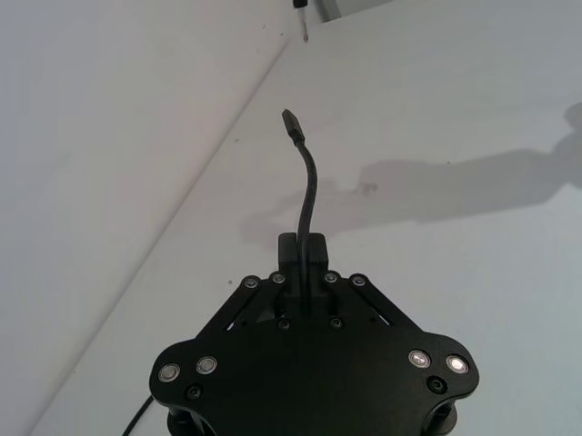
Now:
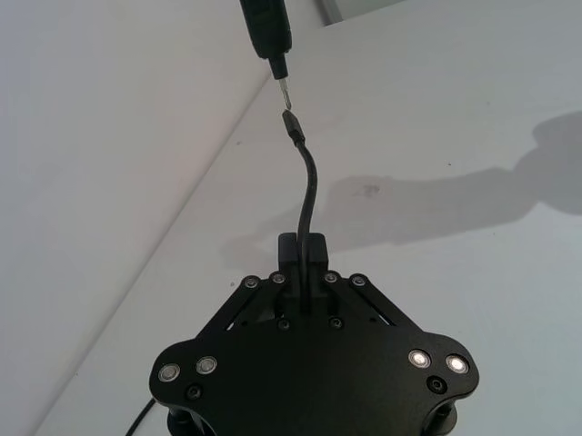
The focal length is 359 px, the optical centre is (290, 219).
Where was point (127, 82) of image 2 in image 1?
[125, 78]
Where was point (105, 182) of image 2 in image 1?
[103, 179]
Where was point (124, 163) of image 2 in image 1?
[121, 160]
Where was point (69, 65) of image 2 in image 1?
[66, 61]
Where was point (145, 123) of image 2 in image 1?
[142, 120]
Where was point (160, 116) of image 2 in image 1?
[158, 113]
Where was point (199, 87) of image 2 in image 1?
[197, 84]
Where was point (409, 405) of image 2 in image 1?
on the gripper
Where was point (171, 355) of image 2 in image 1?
on the gripper
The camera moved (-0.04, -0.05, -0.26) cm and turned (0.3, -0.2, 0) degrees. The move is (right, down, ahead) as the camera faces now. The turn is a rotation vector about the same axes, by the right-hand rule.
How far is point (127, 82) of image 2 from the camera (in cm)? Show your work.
Match in image 1: (125, 78)
Lens distortion: small
Without the rotation = (125, 78) rotated by (-0.3, 0.2, 0) degrees = (127, 80)
Disparity in y = 80 − 82 = -2 px, too small to triangulate
Depth ≈ 54.1 cm
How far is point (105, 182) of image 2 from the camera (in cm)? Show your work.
Match in image 1: (103, 179)
Lens distortion: small
Without the rotation = (103, 179) rotated by (-0.3, 0.2, 0) degrees = (105, 181)
Disparity in y = 181 − 182 = -1 px, too small to triangulate
Depth ≈ 50.2 cm
